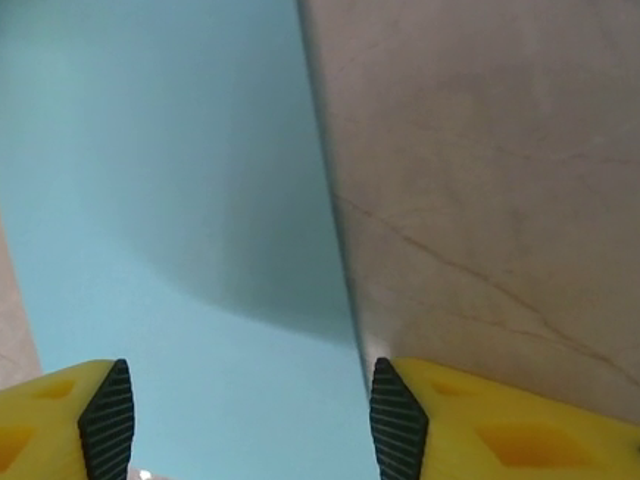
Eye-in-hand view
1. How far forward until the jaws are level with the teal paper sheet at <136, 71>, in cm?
Something like 3.3 centimeters.
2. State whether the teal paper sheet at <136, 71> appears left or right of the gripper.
left
